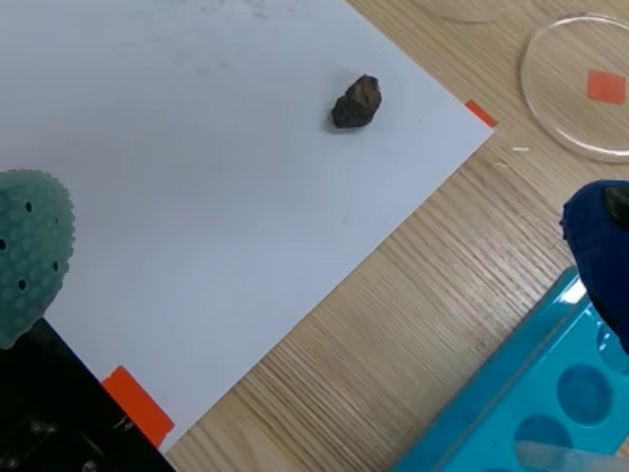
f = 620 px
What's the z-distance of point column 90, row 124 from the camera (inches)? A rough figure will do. 12 in
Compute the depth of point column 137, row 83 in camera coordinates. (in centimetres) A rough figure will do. 31 cm
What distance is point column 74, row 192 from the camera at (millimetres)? 288 mm
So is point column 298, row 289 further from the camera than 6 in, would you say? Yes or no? yes
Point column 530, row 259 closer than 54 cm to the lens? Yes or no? yes
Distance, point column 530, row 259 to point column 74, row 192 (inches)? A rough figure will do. 8 in
